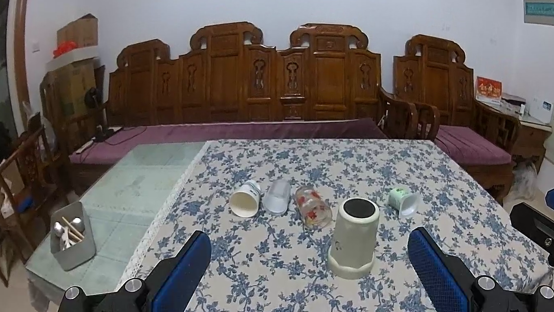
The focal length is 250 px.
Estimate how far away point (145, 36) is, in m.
1.432
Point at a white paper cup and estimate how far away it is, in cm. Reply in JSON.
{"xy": [244, 201], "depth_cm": 57.1}
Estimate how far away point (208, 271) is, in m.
0.421
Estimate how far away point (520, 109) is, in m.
1.470
